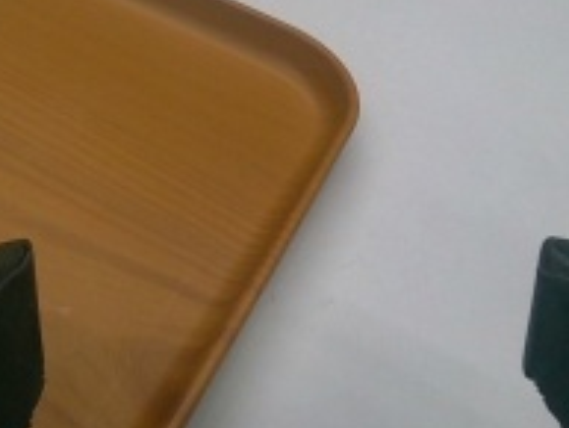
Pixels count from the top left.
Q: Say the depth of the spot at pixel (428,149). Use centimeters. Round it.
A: Approx. 22 cm.
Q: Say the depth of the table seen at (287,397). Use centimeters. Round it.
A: Approx. 15 cm.
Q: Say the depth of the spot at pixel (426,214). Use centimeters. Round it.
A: Approx. 20 cm.
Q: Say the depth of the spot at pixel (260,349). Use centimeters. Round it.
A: Approx. 15 cm.
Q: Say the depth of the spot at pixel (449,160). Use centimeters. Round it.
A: Approx. 21 cm.
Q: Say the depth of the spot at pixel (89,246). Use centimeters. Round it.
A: Approx. 16 cm.
